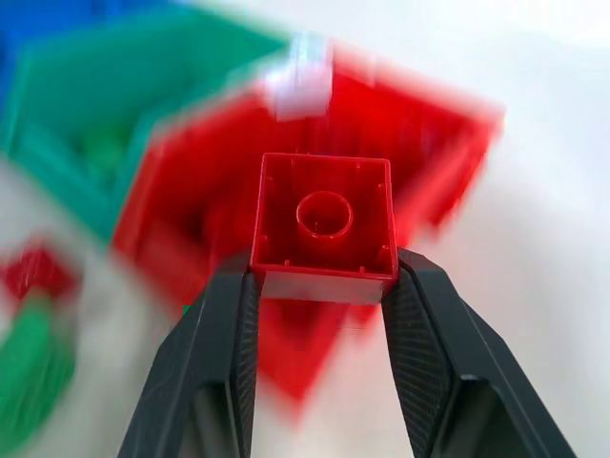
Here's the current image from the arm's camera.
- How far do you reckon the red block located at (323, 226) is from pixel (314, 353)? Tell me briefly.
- Best guess: 50 mm.
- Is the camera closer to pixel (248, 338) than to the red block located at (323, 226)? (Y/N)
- Y
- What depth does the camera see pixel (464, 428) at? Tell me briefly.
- Looks like 60 mm.
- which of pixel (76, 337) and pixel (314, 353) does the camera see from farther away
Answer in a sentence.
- Pixel (76, 337) is farther.
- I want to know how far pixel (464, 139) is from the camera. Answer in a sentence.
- The camera is 204 mm from pixel (464, 139).
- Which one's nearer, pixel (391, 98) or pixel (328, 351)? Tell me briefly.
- pixel (328, 351)
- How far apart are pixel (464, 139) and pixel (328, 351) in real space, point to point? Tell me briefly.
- ~141 mm
